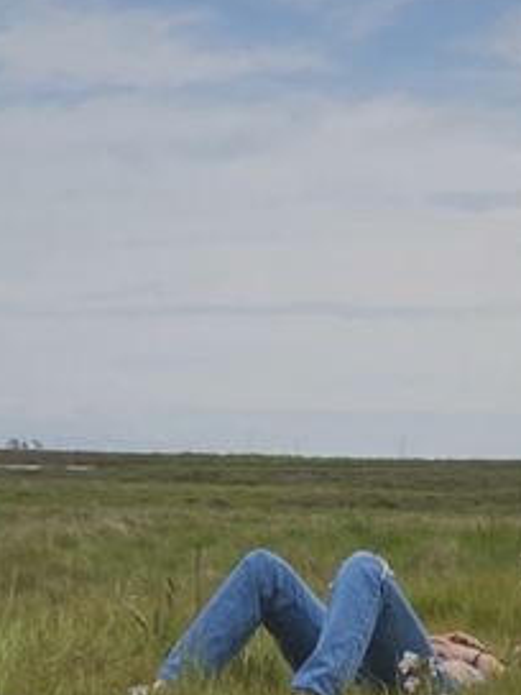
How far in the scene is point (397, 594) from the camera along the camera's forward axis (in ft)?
25.6

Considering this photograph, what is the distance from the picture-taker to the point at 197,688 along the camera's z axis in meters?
6.17

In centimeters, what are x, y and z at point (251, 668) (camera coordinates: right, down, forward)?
(-5, 159, 787)

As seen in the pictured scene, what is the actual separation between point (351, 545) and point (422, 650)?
13.8 m

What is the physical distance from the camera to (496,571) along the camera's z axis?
12625 mm

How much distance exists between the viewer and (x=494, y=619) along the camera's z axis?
10.4 meters

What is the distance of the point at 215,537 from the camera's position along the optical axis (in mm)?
26662

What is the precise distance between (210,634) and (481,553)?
10372mm

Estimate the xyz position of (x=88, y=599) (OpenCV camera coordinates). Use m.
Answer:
(-1.14, 1.66, 10.55)

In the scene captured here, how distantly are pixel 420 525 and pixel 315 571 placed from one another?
5533 millimetres

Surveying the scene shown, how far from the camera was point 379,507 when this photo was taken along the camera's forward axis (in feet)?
194

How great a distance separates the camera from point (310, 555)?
1998 cm

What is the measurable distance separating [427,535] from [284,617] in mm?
12215

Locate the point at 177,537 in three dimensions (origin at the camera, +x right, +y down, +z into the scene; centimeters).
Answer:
(-140, 323, 2702)

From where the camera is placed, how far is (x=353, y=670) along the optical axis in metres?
6.93

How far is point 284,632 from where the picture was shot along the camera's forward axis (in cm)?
800

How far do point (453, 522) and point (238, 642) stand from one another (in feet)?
67.8
